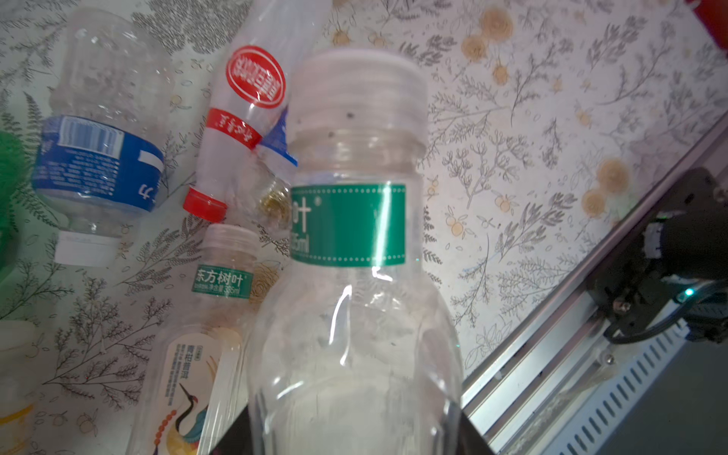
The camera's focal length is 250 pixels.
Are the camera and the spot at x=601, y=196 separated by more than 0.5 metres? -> no
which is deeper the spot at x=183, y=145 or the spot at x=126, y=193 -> the spot at x=183, y=145
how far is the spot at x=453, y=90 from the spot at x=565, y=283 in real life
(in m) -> 0.223 metres
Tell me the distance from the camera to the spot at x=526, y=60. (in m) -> 0.282 metres
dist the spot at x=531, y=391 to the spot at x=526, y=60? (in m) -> 0.327 metres
